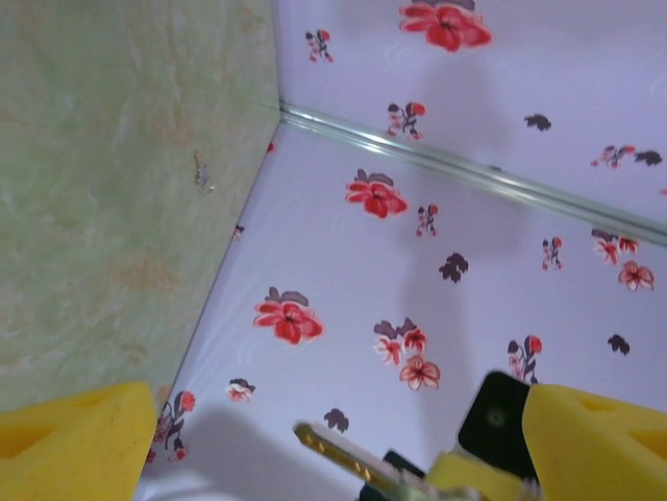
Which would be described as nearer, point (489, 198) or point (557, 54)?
point (557, 54)

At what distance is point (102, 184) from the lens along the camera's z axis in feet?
0.943

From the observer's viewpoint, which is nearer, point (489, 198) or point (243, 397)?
point (243, 397)

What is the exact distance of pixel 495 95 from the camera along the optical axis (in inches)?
23.63

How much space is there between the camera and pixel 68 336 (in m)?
0.305

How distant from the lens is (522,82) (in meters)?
0.563

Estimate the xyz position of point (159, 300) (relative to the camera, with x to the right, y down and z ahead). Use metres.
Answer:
(-0.197, 0.056, 0.462)

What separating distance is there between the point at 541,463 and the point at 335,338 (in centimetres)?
63.3

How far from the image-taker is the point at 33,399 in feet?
0.948

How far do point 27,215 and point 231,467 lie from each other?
1.785 feet

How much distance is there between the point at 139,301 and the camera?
40.8cm

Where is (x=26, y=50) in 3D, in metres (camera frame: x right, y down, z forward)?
(-0.148, -0.096, 0.195)

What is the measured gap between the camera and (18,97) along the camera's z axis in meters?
0.199

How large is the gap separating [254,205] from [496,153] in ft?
1.454

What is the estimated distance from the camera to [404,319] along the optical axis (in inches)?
28.41

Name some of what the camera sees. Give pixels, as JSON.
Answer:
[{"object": "key", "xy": [336, 451]}]

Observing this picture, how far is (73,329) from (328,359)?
44.6 centimetres

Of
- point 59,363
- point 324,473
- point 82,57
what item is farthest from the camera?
point 324,473
